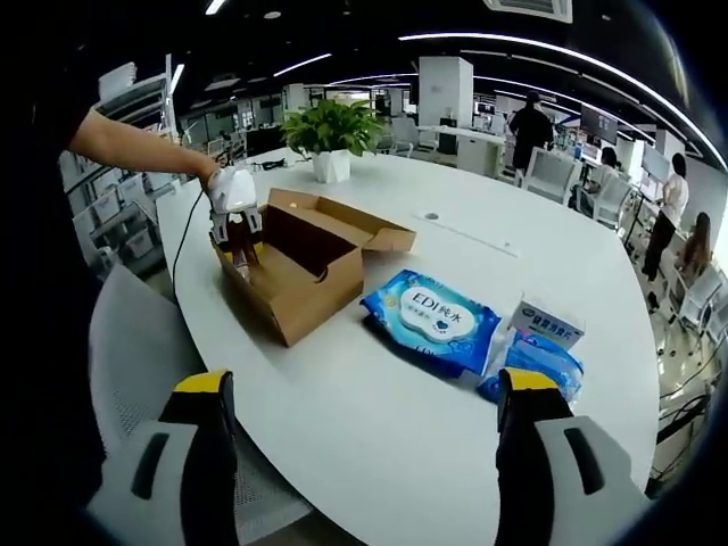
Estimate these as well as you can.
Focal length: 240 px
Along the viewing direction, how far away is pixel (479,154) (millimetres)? Close to 2646mm.
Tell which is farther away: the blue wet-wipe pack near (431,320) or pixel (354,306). The farther one is pixel (354,306).
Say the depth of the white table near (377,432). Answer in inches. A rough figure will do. The depth is 9in.
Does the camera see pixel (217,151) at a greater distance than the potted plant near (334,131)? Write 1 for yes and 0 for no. 1
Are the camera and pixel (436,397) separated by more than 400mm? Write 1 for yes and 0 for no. 0
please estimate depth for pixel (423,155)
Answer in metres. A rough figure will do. Around 3.39m.
